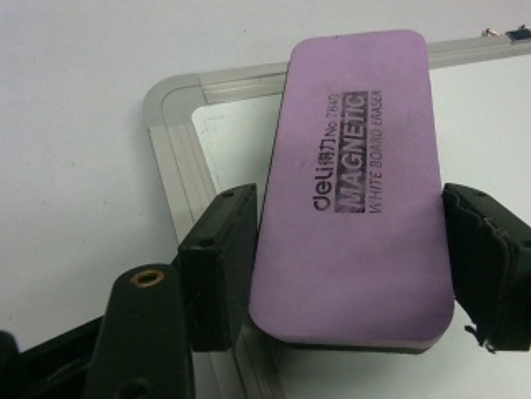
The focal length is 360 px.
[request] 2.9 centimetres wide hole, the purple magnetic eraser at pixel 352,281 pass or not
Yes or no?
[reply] no
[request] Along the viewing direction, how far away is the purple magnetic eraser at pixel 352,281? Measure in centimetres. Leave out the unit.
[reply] 8.6
